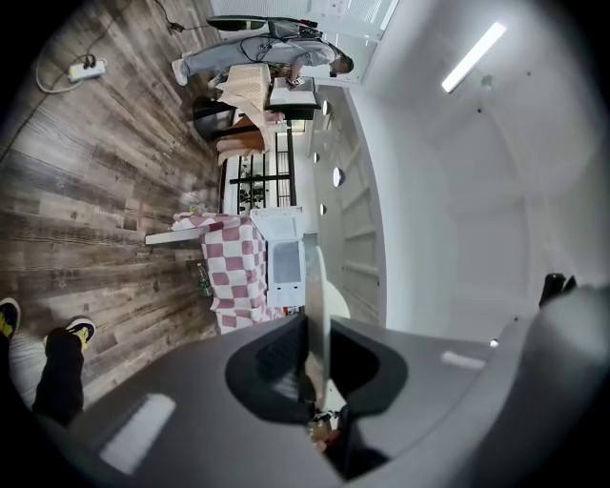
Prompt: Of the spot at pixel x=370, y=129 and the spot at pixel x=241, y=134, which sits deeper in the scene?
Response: Farther: the spot at pixel x=370, y=129

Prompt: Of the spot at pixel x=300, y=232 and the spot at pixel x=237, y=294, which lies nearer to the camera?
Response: It's the spot at pixel x=237, y=294.

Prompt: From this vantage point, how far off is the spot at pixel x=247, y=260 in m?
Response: Close to 0.65 m.

